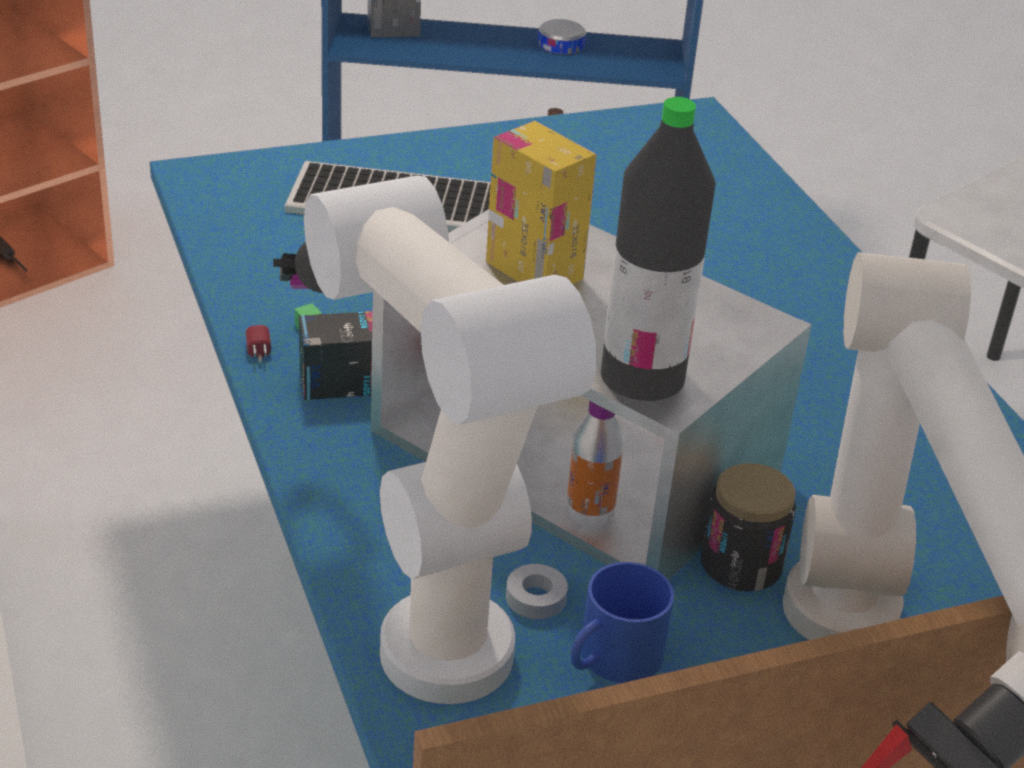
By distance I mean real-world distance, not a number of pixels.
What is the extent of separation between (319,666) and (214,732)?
0.642ft

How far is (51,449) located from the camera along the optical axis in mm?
2890

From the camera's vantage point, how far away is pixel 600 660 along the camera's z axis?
1662mm

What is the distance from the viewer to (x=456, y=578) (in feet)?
5.137

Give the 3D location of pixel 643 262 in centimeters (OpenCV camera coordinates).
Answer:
(12.6, -11.6, 159.5)

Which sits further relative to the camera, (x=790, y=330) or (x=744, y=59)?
(x=744, y=59)

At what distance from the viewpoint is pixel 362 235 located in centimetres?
155.4

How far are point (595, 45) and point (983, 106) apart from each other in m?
1.554

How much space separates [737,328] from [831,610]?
31.7 centimetres

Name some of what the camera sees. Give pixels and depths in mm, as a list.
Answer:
- mug [622, 638]: 1633 mm

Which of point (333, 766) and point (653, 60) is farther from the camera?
point (653, 60)

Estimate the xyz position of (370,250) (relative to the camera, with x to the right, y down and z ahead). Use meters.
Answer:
(-0.130, -0.123, 1.530)

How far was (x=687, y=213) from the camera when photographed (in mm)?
1560

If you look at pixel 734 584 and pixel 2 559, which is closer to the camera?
pixel 734 584

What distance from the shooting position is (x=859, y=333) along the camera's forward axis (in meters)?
1.559

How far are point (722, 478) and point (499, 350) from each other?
1.712ft

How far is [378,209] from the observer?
1571mm

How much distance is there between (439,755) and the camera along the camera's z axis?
1.343 meters
